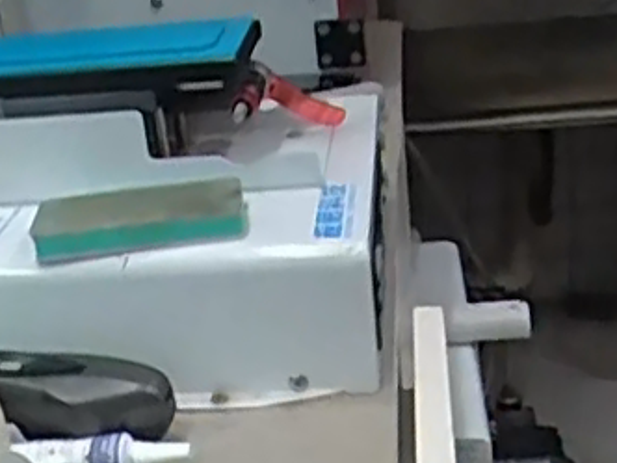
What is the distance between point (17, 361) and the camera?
0.437m

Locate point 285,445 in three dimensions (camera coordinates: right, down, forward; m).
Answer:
(-0.009, 0.087, 0.423)

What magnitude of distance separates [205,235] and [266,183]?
0.062m

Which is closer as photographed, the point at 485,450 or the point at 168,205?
the point at 168,205

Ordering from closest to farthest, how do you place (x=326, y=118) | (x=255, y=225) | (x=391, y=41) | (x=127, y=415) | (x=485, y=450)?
(x=127, y=415) < (x=255, y=225) < (x=326, y=118) < (x=485, y=450) < (x=391, y=41)

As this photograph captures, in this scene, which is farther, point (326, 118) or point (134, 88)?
point (326, 118)

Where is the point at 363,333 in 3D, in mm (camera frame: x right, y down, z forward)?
(24, 44, 455)

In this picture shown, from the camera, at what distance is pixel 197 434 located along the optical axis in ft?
1.447

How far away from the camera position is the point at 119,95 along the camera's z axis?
501 mm

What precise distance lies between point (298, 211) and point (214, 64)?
7.9 cm

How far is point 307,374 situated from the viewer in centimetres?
46.0

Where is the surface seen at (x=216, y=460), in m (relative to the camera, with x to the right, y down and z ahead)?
(-0.037, 0.091, 0.416)

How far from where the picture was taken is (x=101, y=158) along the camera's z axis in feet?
1.658

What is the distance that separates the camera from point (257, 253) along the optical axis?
1.445 feet

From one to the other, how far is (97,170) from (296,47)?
1.552ft

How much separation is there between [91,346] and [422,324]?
184 millimetres

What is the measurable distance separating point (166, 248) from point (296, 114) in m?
0.149

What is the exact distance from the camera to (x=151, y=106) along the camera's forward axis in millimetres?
505

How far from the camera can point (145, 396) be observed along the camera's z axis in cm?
42.0

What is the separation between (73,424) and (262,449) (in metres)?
0.078

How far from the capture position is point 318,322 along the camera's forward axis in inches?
17.72

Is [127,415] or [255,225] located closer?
[127,415]

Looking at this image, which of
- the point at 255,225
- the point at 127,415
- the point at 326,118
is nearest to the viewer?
the point at 127,415
